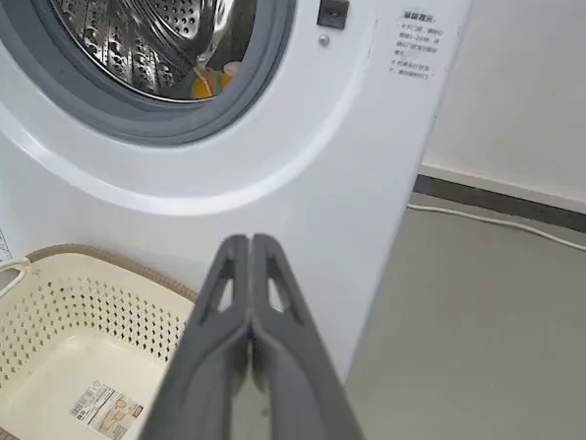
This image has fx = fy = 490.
Of the surface at (219, 62) and the surface at (110, 264), which sits deeper in the scene?
=> My answer is the surface at (219, 62).
Is distance camera to the surface at (478, 418) smaller than 160 centimeters?
=> Yes.
Please determine whether the surface at (439, 153) is closer to the camera than the surface at (150, 372).
=> No.
Order the surface at (24, 317) and the surface at (183, 59) by distance to the camera: which is closest?
=> It looks like the surface at (24, 317) is nearer.
Straight-line distance, the surface at (110, 264) to the surface at (150, 372)?
=> About 16.3 centimeters.
How distant is the surface at (478, 418) from the surface at (183, 59)?
=> I get 73.8 centimeters.
